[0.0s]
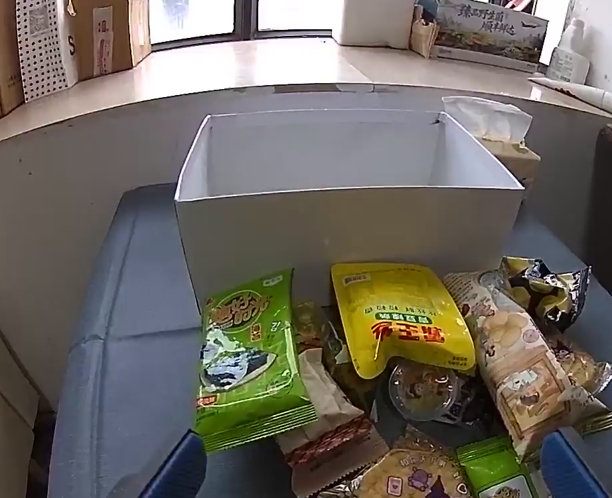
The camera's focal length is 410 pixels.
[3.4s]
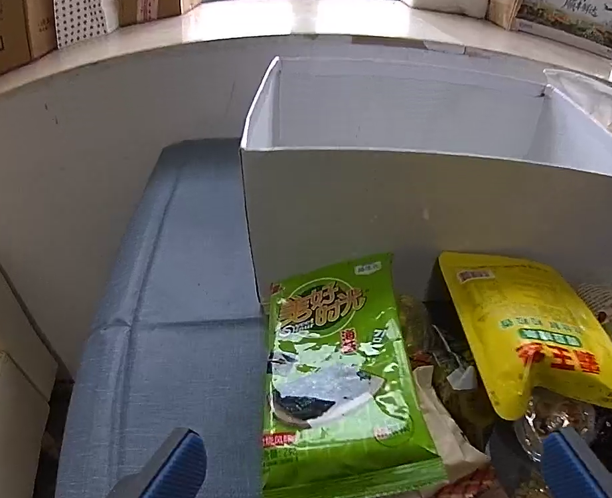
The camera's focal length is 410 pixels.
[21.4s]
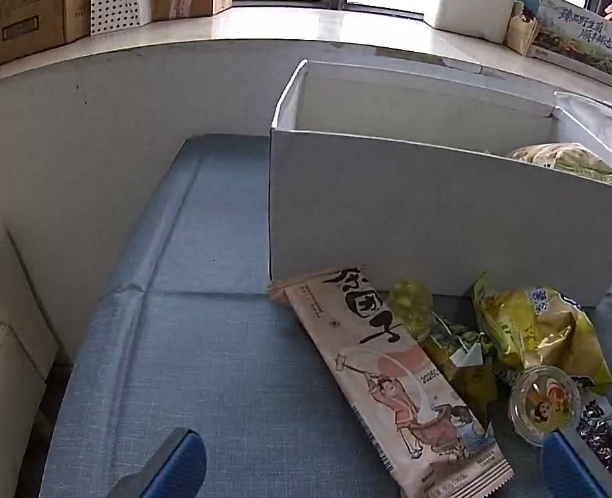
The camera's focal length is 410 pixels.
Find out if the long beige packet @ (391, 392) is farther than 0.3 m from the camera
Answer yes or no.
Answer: No.
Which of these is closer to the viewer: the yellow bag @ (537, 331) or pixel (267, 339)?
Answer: yellow bag @ (537, 331)
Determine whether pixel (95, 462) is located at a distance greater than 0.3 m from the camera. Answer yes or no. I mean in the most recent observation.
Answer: No.
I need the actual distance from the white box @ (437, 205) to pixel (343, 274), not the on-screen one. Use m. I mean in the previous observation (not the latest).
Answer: 0.068
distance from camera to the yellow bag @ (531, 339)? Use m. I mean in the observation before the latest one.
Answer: 0.166
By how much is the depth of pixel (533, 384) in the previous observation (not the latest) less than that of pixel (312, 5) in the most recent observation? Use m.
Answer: 0.725
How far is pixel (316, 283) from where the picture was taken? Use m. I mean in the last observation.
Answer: 0.269
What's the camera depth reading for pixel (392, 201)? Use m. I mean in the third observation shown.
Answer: 0.252
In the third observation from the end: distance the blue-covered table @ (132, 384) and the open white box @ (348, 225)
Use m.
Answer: 0.219
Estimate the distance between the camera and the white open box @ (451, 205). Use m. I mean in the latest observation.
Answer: 0.250
